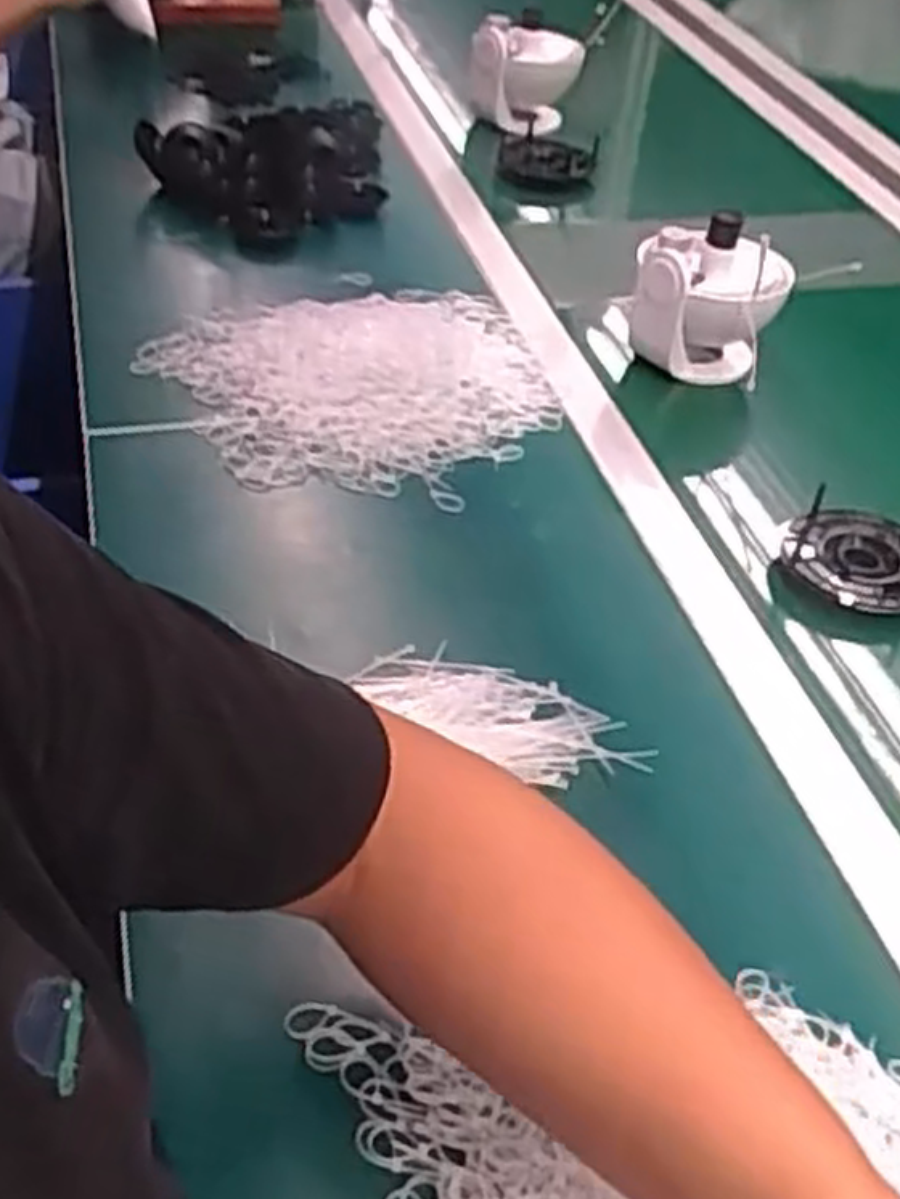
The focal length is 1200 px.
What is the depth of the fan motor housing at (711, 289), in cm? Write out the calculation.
Opposite edges: (715, 213), (715, 387)
Real span ≈ 13.5 cm
Span in pixels = 387 - 213 = 174 px
Distance from the camera = focal length · real span / span in pixels = 1200 · 13.5 / 174 = 93.1 cm
